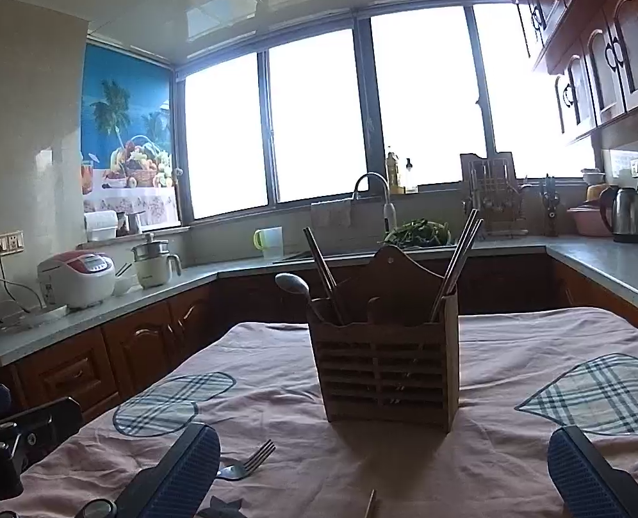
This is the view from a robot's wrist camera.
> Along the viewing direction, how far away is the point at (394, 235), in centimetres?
Somewhere near 180.6 cm.
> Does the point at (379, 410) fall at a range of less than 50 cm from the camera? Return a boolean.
true
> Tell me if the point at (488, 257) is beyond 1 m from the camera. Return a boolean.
true
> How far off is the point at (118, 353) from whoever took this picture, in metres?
It's roughly 1.198 m from the lens.
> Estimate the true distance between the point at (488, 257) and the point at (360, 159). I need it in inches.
Close to 44.3 in.
